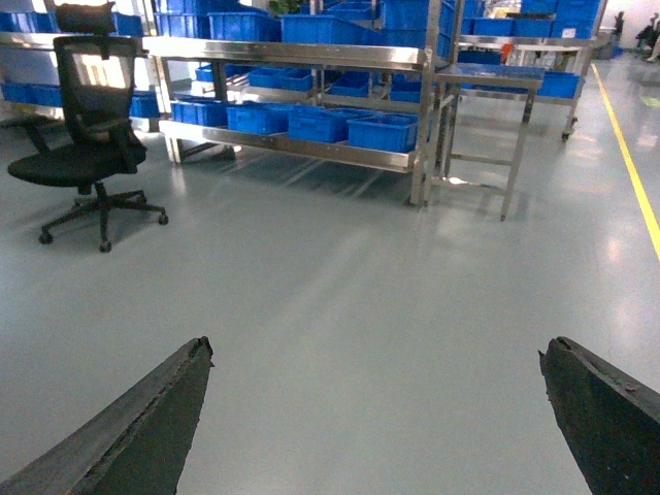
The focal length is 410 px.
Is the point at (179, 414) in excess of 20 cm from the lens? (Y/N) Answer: N.
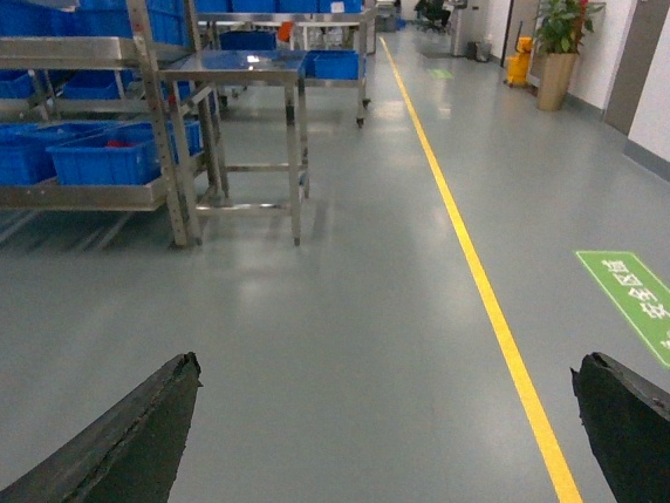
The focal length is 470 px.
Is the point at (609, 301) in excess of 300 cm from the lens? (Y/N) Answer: N.
